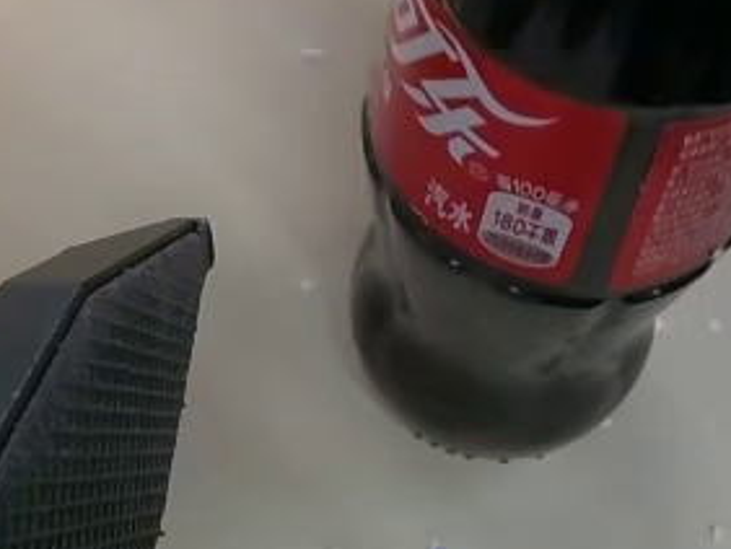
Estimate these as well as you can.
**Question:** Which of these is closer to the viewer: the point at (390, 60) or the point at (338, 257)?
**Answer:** the point at (390, 60)

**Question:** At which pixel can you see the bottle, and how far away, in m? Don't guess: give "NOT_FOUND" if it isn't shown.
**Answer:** (610, 19), 0.099 metres

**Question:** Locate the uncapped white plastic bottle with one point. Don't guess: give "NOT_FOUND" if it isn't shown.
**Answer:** NOT_FOUND

